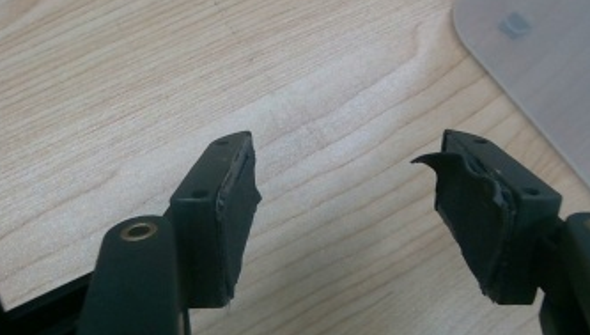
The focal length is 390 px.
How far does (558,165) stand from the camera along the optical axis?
0.137m

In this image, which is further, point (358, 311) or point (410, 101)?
point (410, 101)

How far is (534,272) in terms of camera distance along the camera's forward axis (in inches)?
2.87

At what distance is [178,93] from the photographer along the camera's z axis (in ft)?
0.500

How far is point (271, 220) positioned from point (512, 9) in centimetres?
11.3

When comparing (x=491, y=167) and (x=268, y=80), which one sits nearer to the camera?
(x=491, y=167)

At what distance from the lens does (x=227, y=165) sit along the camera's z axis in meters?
0.091

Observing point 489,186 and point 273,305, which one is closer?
point 489,186

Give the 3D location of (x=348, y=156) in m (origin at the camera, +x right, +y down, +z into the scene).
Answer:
(0.020, -0.004, 0.141)

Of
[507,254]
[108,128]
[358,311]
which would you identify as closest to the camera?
[507,254]

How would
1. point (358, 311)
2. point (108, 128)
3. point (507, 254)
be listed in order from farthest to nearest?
point (108, 128) → point (358, 311) → point (507, 254)

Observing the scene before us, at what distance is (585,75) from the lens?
12.5 centimetres

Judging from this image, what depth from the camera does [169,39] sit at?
0.531ft

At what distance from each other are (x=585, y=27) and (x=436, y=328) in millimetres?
108

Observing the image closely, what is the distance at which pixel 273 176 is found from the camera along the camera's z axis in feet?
0.456

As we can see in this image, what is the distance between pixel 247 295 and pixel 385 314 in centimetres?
4.5

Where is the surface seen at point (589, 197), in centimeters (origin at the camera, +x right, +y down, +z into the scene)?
(10.8, 1.1, 13.3)

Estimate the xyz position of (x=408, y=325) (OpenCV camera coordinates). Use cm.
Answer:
(3.6, 5.0, 12.0)

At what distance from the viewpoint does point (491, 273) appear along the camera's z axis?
3.05 inches

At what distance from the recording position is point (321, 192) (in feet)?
0.448

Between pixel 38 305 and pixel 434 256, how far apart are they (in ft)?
0.357

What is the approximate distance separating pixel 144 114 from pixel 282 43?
61 mm

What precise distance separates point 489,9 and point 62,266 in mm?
174
